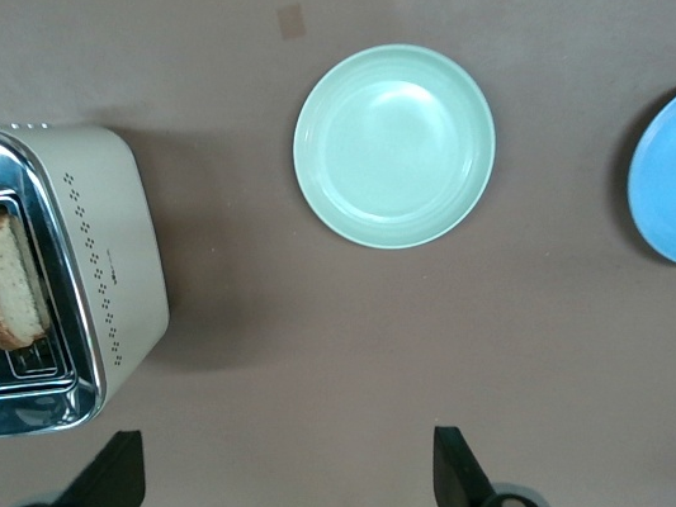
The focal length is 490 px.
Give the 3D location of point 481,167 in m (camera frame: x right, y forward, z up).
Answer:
(0.145, 0.504, 0.087)

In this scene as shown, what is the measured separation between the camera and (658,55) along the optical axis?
49.0 cm

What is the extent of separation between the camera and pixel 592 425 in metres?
0.60

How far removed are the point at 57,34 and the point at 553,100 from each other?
508 mm

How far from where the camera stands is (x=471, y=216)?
1.750 feet

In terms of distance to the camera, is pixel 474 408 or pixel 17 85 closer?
pixel 17 85

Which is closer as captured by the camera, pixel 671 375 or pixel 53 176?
pixel 53 176

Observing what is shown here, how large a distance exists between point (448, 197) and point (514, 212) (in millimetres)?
77

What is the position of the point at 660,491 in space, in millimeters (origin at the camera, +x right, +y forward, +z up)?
(402, 621, -297)

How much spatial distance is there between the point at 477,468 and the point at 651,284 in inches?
20.82

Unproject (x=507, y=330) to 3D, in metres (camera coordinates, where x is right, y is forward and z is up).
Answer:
(0.194, 0.567, -0.088)

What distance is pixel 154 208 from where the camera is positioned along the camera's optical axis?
0.53m

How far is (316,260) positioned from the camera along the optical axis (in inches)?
21.55

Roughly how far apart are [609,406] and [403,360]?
0.25 metres

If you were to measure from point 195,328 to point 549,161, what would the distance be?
431mm

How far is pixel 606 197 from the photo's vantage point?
526mm

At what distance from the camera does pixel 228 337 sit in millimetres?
572

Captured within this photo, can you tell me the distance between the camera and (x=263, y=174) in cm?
52.2

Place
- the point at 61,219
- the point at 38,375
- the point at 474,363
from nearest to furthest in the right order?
the point at 61,219 → the point at 38,375 → the point at 474,363

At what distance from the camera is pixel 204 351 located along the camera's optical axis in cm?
57.7

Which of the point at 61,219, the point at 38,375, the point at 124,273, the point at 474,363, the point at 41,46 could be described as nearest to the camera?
the point at 61,219

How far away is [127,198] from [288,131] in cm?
17.5

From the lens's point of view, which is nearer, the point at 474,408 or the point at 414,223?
the point at 414,223
